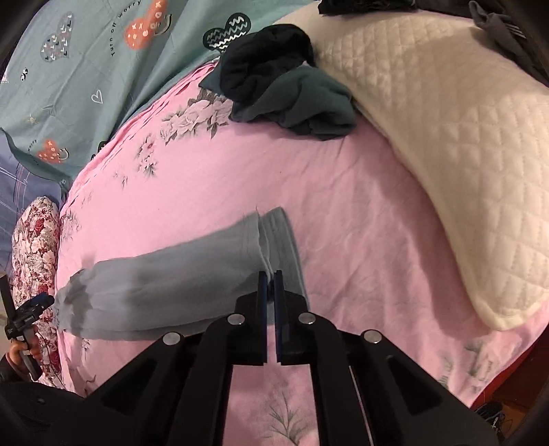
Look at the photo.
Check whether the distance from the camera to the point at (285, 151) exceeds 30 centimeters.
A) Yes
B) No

B

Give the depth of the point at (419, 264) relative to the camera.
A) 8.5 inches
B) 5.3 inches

B

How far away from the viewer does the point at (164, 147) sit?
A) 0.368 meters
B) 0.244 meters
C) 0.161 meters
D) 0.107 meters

A

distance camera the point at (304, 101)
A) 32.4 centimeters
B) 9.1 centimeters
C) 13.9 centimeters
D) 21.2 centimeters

D

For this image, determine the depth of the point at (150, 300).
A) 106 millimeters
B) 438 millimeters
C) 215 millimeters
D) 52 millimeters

C

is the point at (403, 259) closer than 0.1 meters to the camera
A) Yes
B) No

B

